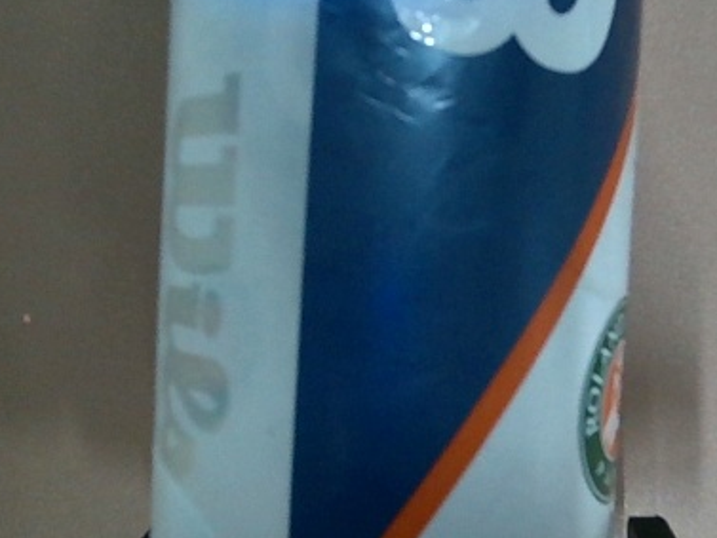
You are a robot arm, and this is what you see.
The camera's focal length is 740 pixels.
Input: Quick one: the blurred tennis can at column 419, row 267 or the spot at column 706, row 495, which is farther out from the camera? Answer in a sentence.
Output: Between the blurred tennis can at column 419, row 267 and the spot at column 706, row 495, the one that lies farther from the camera is the spot at column 706, row 495.
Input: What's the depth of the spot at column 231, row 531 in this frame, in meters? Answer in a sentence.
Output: Looking through the camera, the spot at column 231, row 531 is about 0.097 meters away.
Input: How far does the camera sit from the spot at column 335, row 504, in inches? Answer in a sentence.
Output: From where the picture was taken, the spot at column 335, row 504 is about 3.6 inches away.
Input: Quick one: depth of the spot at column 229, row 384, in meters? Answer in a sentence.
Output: From where the picture was taken, the spot at column 229, row 384 is about 0.096 meters away.
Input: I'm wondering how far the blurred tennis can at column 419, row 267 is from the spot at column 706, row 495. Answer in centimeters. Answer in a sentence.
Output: The real-world distance between the spot at column 706, row 495 and the blurred tennis can at column 419, row 267 is approximately 10.7 centimeters.
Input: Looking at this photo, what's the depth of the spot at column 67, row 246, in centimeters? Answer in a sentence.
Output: Seen from the camera, the spot at column 67, row 246 lies at a depth of 16.5 centimeters.
